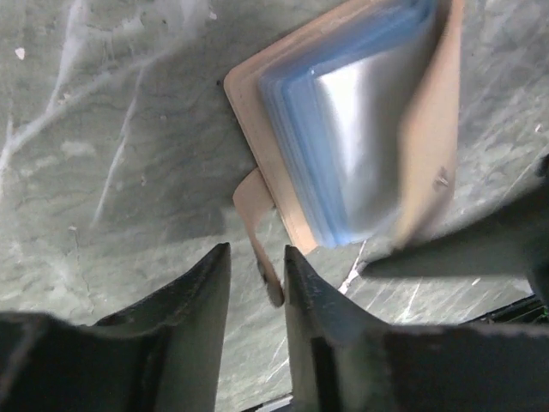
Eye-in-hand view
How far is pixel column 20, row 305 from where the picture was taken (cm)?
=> 13.5 cm
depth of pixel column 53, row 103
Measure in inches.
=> 4.1 in
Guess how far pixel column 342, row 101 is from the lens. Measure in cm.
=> 12.5 cm
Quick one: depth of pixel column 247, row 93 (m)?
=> 0.127 m
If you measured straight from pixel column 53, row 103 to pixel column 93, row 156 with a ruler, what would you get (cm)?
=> 2.0 cm
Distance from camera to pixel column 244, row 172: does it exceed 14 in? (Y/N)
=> N
